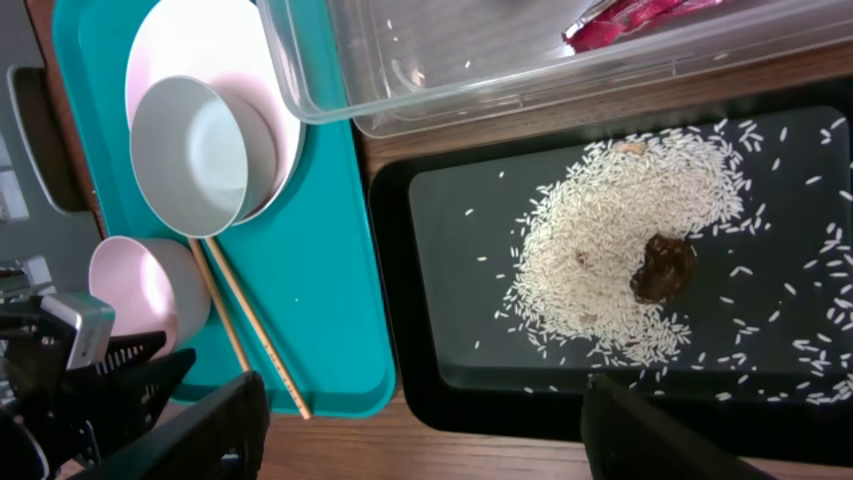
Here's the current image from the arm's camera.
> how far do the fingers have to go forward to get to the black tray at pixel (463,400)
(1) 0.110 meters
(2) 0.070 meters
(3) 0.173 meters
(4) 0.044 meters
(3) 0.173 meters
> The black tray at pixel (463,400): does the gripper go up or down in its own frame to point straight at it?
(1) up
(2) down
(2) down
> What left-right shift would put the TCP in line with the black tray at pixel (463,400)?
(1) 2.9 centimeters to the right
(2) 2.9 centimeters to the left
(1) 2.9 centimeters to the right
